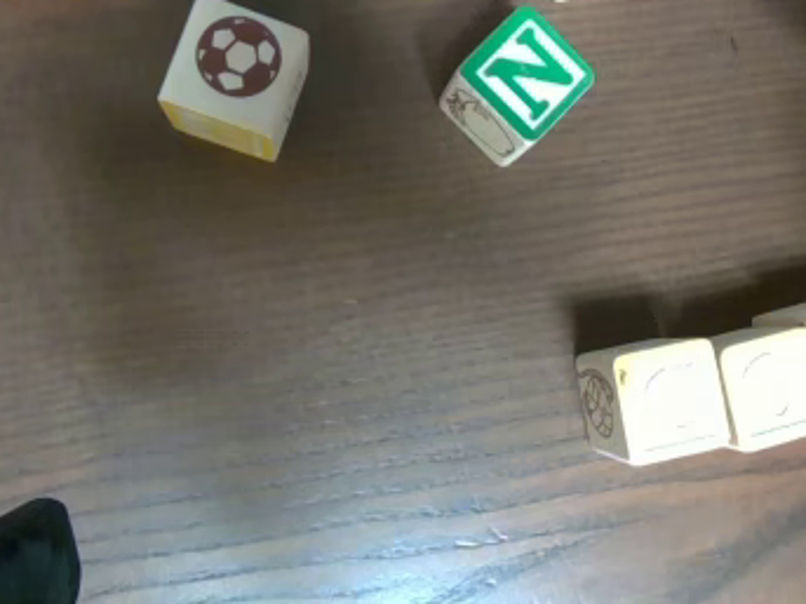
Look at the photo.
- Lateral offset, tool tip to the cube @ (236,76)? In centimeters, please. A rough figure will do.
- Left: 5 cm.
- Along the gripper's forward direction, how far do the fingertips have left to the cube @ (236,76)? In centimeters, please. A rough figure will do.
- 12 cm.
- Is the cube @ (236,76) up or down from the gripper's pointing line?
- Up.
